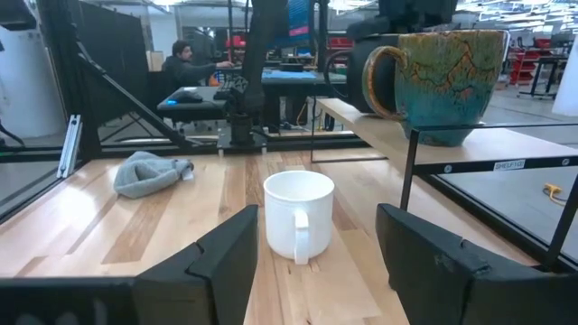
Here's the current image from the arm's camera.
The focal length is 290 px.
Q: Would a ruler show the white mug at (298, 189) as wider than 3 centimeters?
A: yes
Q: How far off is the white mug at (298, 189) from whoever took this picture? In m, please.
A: 0.397 meters
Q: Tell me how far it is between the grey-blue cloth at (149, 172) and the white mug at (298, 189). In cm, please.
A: 30.9 centimeters
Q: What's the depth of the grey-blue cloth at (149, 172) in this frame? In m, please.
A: 0.542 meters
